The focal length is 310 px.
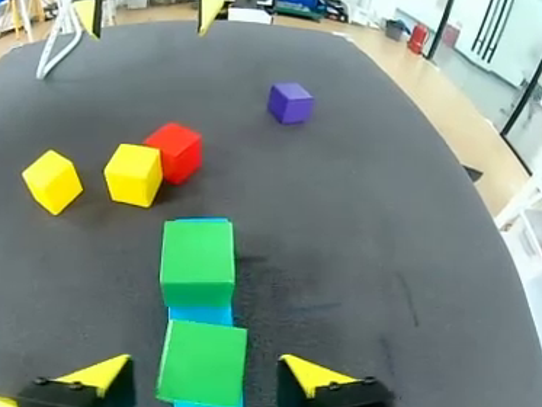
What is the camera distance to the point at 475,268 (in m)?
0.235

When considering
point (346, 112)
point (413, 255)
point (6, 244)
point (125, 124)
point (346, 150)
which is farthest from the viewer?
point (346, 112)

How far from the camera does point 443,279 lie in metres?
0.217

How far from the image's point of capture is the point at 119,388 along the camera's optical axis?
0.239 ft

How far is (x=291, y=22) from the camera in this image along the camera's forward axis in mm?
3201

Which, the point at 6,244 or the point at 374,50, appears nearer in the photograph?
the point at 6,244

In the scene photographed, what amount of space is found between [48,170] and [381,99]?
39.4 centimetres

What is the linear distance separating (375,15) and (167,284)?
16.927 ft

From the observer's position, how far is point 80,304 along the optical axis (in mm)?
147

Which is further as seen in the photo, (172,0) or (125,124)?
(172,0)

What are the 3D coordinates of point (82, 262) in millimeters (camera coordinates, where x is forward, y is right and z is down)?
(164, -118, 35)

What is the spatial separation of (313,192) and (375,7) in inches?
196.93

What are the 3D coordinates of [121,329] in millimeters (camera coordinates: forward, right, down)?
(145, -82, 69)

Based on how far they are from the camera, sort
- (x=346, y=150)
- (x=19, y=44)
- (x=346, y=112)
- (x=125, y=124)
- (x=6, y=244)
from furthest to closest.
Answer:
(x=19, y=44) > (x=346, y=112) > (x=346, y=150) > (x=125, y=124) > (x=6, y=244)

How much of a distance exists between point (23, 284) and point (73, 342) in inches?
2.21

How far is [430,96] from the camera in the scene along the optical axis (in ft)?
8.711

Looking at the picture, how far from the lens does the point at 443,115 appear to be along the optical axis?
96.05 inches

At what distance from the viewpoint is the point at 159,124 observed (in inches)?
10.37

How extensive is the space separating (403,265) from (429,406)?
0.106 metres

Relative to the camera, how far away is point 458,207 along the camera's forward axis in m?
0.282

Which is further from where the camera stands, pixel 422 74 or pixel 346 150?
pixel 422 74

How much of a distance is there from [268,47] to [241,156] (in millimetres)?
271

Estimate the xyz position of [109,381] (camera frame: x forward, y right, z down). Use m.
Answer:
(0.068, -0.045, 0.050)
